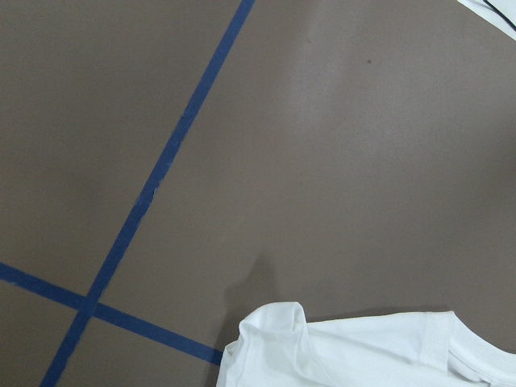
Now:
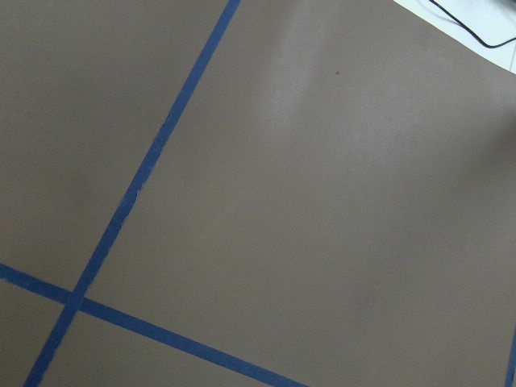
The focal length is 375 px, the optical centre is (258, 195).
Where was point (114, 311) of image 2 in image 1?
[129, 317]
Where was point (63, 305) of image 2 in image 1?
[76, 311]
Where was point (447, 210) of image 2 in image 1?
[483, 211]
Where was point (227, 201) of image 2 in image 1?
[249, 201]
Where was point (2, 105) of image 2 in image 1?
[10, 94]
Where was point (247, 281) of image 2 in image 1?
[270, 286]
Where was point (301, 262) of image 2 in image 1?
[327, 266]
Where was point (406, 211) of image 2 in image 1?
[439, 212]
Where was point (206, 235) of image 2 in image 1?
[227, 237]
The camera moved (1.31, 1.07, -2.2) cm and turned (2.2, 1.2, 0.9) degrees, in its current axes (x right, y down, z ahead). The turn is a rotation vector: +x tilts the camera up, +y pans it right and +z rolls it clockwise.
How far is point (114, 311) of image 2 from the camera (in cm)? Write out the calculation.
In image 1: (129, 317)
Lens distortion: small
With the camera's turn undone = (129, 317) rotated by (-2.2, -1.2, -0.9) degrees = (120, 336)
Parallax in y = 336 - 311 = 25 px
Pixels from centre = 336 - 195 = 141 px
Depth = (focal length * move down - pixels from centre * move ahead) / parallax = (375 * 1.07 - 141 * (-2.2)) / 25 = (401.25 - (-310.2)) / 25 = 711.45 / 25 = 28.5 cm
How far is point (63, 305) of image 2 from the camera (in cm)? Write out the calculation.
In image 1: (76, 311)
Lens distortion: small
With the camera's turn undone = (76, 311) rotated by (-2.2, -1.2, -0.9) degrees = (66, 331)
Parallax in y = 331 - 305 = 26 px
Pixels from centre = 331 - 195 = 136 px
Depth = (focal length * move down - pixels from centre * move ahead) / parallax = (375 * 1.07 - 136 * (-2.2)) / 26 = (401.25 - (-299.2)) / 26 = 700.45 / 26 = 26.9 cm
